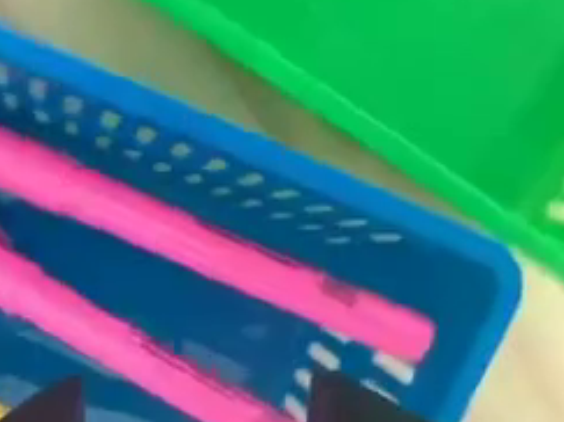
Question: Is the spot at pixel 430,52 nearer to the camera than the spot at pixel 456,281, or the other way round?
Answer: The spot at pixel 456,281.

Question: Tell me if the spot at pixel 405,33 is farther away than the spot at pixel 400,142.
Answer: Yes.

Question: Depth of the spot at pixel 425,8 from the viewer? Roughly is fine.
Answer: 7 inches.

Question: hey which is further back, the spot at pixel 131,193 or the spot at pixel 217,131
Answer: The spot at pixel 131,193.

